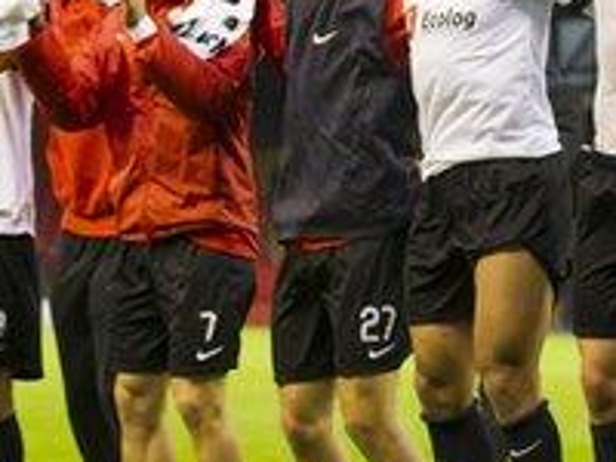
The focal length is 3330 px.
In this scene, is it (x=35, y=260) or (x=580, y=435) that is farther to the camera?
(x=580, y=435)

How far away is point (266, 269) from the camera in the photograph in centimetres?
4683

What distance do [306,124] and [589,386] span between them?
1.16 meters

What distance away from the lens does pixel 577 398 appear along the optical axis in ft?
78.4

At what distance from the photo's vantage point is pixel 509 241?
978cm

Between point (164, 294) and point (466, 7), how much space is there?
127 centimetres

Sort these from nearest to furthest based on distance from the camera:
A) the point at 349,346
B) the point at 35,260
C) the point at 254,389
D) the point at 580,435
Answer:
1. the point at 349,346
2. the point at 35,260
3. the point at 580,435
4. the point at 254,389

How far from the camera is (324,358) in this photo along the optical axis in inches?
390

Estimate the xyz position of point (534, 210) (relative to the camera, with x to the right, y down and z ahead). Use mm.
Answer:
(667, -59, 9823)

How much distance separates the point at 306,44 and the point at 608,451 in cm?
152

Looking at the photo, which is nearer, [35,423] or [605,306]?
[605,306]

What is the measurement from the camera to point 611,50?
981 centimetres

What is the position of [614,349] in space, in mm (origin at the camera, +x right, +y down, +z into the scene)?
(900, 348, 9808)

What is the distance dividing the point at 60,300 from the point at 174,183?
36.0 inches

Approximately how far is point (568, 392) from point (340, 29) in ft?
48.9

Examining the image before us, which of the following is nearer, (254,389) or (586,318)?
(586,318)

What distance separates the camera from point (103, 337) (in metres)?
10.4

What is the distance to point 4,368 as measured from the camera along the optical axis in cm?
1134

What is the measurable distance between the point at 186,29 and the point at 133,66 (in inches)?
9.3

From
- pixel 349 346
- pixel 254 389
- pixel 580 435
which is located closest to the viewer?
pixel 349 346

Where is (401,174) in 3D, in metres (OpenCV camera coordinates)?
(0.28, -0.17, 10.01)

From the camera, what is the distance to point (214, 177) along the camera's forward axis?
10.2m

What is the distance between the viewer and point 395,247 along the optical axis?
9910 mm
